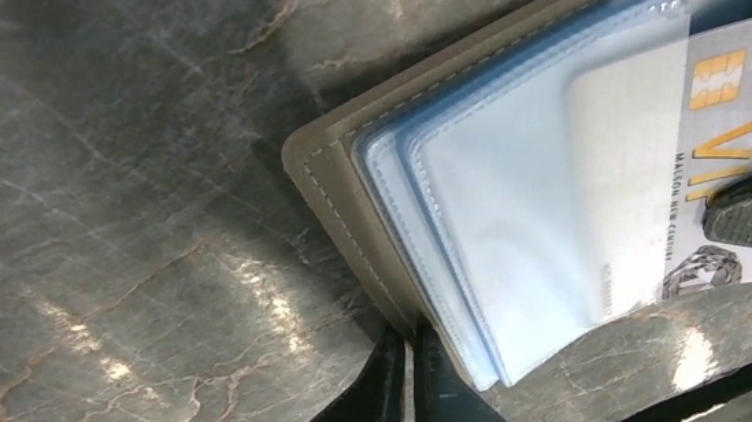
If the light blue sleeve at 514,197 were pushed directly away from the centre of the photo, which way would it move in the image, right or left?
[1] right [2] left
1
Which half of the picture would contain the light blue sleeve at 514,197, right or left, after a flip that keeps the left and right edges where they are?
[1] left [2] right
2
